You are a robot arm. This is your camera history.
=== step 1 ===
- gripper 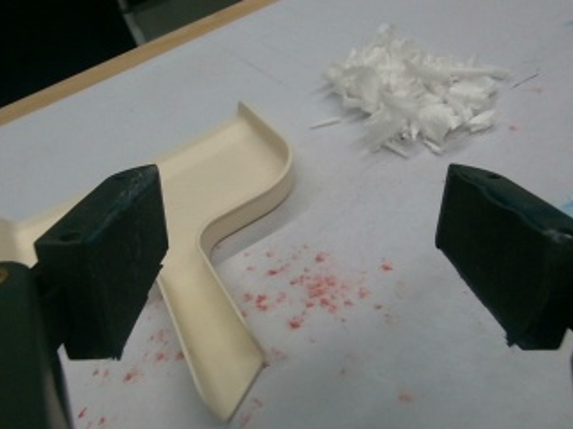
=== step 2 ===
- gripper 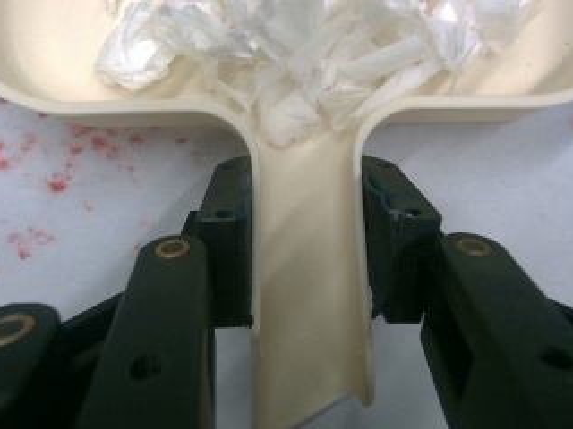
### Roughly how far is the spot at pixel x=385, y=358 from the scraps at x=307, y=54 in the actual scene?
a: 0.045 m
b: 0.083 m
b

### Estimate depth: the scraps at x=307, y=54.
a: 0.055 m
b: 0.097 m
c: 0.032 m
b

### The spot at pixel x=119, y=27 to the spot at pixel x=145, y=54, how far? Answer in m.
0.010 m

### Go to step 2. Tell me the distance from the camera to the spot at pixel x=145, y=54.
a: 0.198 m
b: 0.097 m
b

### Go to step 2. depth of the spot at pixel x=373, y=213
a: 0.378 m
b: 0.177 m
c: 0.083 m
c

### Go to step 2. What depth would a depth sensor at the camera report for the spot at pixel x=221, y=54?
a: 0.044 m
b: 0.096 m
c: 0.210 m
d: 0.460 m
b

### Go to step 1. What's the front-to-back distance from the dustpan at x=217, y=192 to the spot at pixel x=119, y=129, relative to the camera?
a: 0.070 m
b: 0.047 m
a

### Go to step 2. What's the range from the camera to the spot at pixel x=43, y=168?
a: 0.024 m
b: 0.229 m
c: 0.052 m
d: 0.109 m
d

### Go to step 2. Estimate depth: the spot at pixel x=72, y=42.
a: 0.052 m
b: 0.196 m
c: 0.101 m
c

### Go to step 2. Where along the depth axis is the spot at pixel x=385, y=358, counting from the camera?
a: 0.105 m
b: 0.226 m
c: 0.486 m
a

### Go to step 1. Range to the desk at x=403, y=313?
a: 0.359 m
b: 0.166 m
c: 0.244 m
b

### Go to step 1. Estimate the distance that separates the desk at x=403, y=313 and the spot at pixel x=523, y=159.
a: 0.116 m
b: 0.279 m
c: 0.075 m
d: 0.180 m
a

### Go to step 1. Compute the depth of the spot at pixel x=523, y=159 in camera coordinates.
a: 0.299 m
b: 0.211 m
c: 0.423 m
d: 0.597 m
b

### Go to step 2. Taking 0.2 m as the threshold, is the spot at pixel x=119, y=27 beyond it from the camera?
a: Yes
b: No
b

